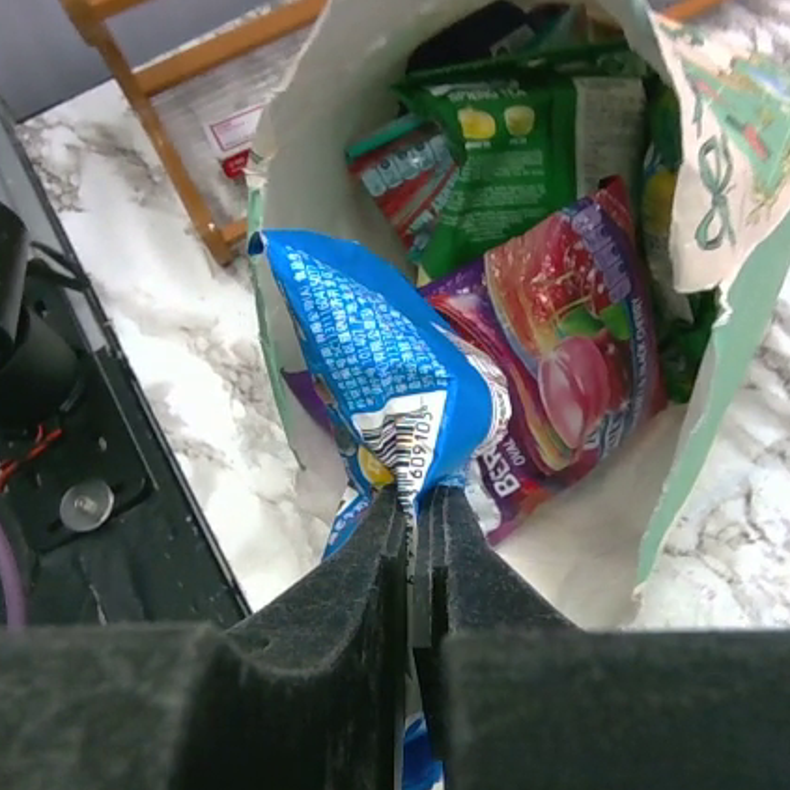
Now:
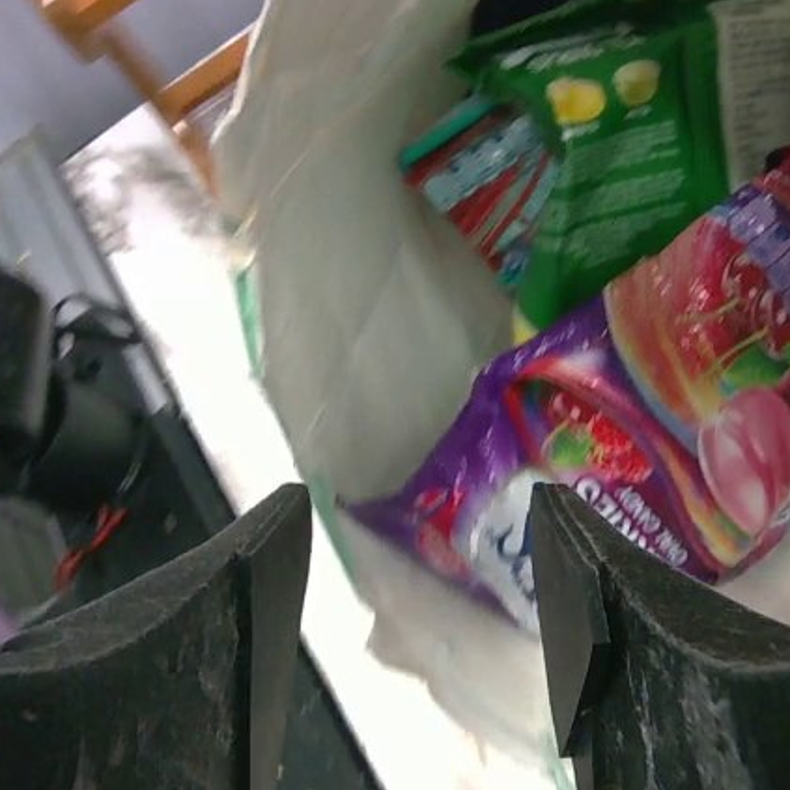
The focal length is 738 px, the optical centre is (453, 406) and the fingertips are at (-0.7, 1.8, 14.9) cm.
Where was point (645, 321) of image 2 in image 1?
[510, 279]
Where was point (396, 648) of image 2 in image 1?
[311, 492]
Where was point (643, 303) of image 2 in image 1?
[510, 266]
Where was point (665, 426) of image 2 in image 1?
[518, 355]
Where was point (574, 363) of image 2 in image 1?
[459, 301]
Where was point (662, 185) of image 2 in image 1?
[530, 194]
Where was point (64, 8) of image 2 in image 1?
out of view
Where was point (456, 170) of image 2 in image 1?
[387, 167]
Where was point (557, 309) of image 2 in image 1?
[450, 264]
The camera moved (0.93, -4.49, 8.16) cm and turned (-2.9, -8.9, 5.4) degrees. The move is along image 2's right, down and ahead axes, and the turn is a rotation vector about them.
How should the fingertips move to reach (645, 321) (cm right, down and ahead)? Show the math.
In image 1: (510, 279)
Lens distortion: small
Corrected for the turn = (510, 279) rotated by (2.9, 8.9, -5.4) degrees = (614, 226)
Shift in y = 226 - 321 = -95 px
Pixels from centre = 226 - 406 = -180 px
Depth = (focal length · move down - pixels from centre · move ahead) / shift = (738 · (-4.49) - (-180) · 8.16) / (-95) = (-3313.62 - (-1468.8)) / (-95) = -1844.82 / (-95) = 19.4 cm
Right of the camera = (x - centre x) · depth / focal length = (645 - 453) · 19.4 / 738 = 5.0 cm
Down from the camera = (y - centre y) · depth / focal length = (321 - 406) · 19.4 / 738 = -2.2 cm
From the fingertips = (right, down, depth) - fingertips = (5.0, -2.2, 19.4) - (-0.7, 1.8, 14.9) = (5.7, -4.0, 4.5) cm
Is that point where the fingertips would close? no
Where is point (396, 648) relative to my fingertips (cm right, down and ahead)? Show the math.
In image 1: (311, 492)
Lens distortion: small
Corrected for the turn = (311, 492) rotated by (2.9, 8.9, -5.4) degrees = (434, 461)
Shift in y = 461 - 648 = -187 px
Pixels from centre = 461 - 406 = 55 px
Depth = (focal length · move down - pixels from centre · move ahead) / shift = (738 · (-4.49) - 55 · 8.16) / (-187) = (-3313.62 - 448.8) / (-187) = -3762.42 / (-187) = 20.1 cm
Right of the camera = (x - centre x) · depth / focal length = (396 - 453) · 20.1 / 738 = -1.6 cm
Down from the camera = (y - centre y) · depth / focal length = (648 - 406) · 20.1 / 738 = 6.6 cm
From the fingertips = (right, down, depth) - fingertips = (-1.6, 6.6, 20.1) - (-0.7, 1.8, 14.9) = (-0.9, 4.8, 5.2) cm
Is that point where the fingertips would close? no
